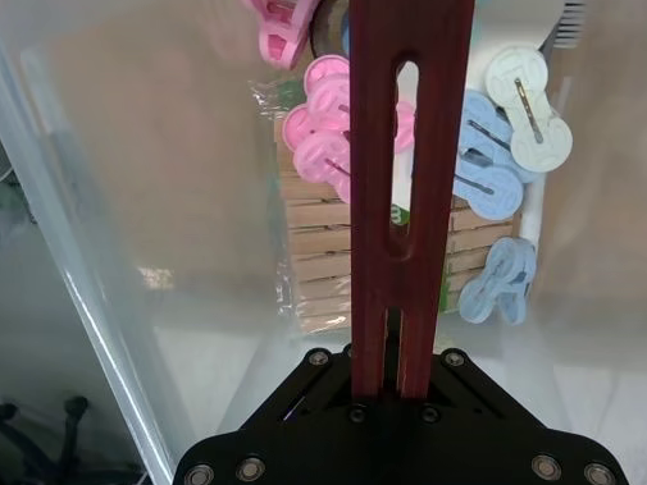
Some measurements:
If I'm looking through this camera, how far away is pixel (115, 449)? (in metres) 1.78 m
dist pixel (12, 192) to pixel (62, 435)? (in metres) 1.13 m
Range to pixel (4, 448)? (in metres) 1.94 m
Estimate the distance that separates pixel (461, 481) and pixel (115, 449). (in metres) 1.95 m
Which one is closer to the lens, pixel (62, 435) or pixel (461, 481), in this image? pixel (461, 481)
